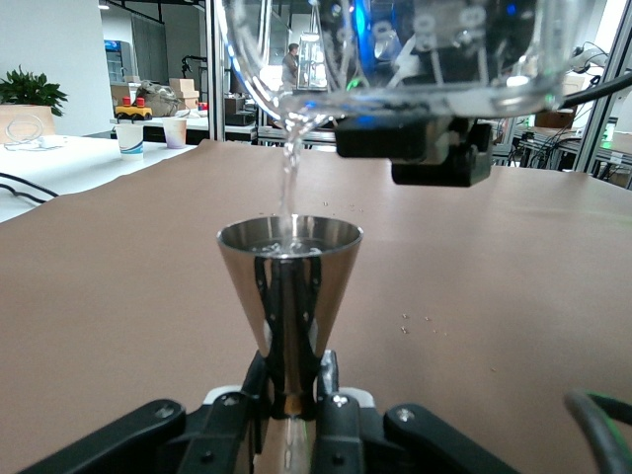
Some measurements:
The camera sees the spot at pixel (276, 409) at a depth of 0.132 metres.
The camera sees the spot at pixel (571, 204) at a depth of 0.794 metres.
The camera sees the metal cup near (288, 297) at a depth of 0.110 metres.
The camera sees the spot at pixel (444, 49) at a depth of 0.121 metres.
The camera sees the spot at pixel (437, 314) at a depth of 0.363 metres.
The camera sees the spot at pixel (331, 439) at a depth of 0.098 metres.
